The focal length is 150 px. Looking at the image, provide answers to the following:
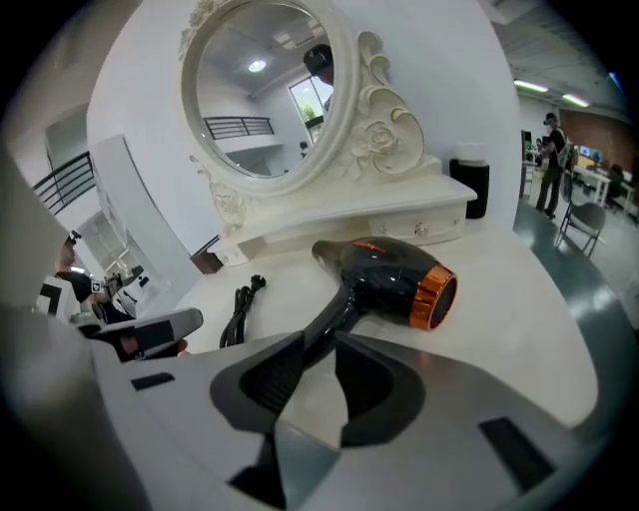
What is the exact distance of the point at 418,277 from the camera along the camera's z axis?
101 mm

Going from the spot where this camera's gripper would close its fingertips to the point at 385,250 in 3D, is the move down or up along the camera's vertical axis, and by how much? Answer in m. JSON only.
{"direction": "up", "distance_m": 0.062}

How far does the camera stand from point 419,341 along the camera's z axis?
133mm

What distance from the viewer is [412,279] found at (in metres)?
0.104

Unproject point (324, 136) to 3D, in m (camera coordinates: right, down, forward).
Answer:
(0.012, -0.256, 0.262)

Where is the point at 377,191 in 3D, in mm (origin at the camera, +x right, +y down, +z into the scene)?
(117, -137, 275)

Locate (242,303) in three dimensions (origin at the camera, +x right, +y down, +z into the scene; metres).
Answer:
(-0.144, 0.083, 0.258)

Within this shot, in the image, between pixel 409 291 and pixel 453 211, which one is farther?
pixel 453 211

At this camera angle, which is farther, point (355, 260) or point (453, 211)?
point (453, 211)

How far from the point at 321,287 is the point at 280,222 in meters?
0.200

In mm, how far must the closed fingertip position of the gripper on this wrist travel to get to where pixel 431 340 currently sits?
134

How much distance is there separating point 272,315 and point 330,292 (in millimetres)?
110

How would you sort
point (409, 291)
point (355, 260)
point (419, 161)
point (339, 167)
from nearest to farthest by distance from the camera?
point (409, 291) < point (355, 260) < point (419, 161) < point (339, 167)

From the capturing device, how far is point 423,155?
230 millimetres

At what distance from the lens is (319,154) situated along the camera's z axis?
11.40 inches

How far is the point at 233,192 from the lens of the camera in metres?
0.430

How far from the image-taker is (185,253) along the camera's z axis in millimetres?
897

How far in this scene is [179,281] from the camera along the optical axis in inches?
33.11

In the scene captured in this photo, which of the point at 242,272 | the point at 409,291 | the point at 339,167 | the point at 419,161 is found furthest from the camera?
the point at 242,272

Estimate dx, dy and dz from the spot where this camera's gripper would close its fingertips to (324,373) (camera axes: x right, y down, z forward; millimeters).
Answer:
(14, 75, 39)

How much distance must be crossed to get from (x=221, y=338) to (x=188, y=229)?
2.884 ft

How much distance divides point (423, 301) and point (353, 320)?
6.5cm

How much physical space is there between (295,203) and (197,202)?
529mm

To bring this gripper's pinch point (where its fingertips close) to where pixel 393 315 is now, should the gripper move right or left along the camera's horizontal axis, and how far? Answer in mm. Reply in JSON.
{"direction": "right", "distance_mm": 70}

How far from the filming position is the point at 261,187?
385mm

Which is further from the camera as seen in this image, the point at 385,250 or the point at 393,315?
the point at 385,250

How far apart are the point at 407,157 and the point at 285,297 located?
14.49 inches
